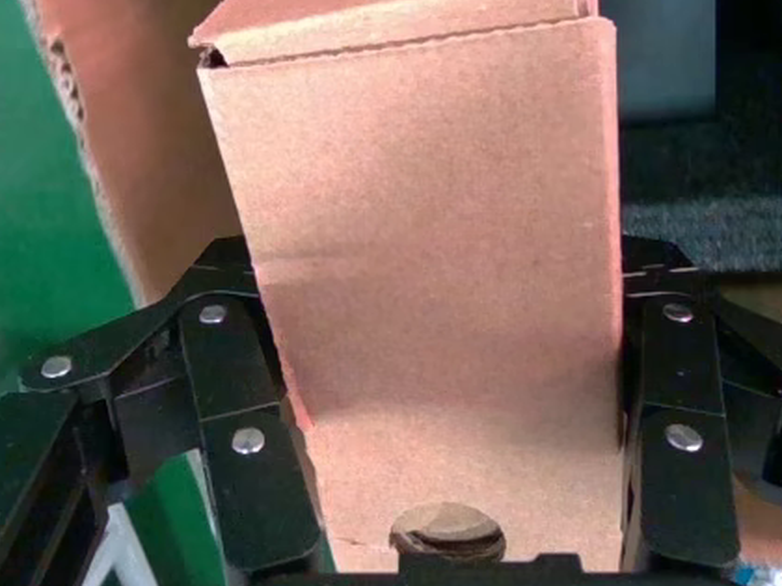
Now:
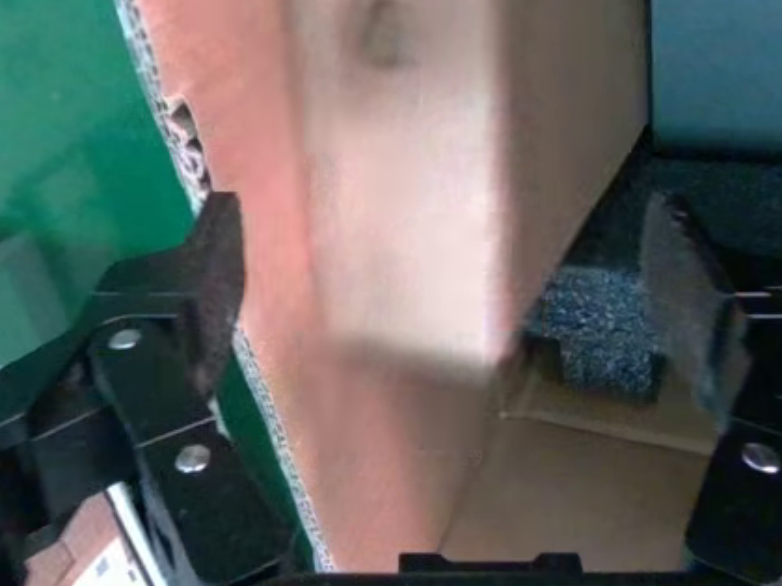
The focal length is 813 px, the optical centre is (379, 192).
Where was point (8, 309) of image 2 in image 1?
out of view
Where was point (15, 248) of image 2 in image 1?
out of view
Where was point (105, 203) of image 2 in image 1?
out of view
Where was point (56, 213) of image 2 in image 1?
out of view
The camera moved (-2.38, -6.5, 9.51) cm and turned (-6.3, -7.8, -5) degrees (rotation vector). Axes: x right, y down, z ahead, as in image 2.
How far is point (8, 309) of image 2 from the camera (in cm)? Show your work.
In image 1: out of view, so can't triangulate
Estimated depth ≈ 152.3 cm
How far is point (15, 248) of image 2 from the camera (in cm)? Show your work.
In image 1: out of view, so can't triangulate
Estimated depth ≈ 146.4 cm
